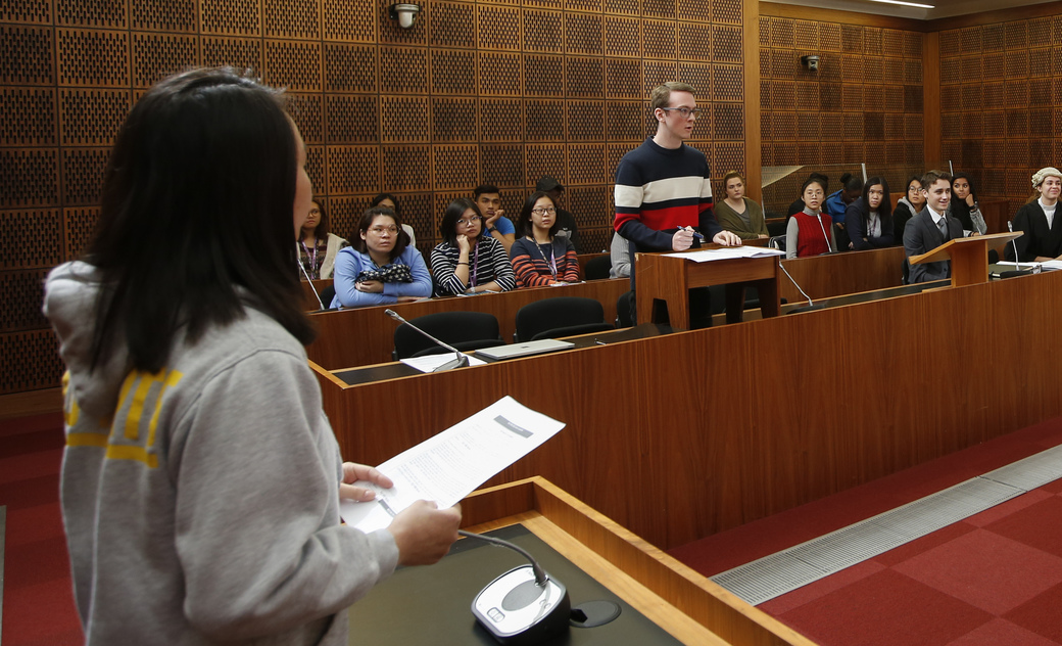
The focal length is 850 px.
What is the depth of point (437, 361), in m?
3.06
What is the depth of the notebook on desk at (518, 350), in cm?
315.6
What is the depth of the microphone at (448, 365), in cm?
295.9
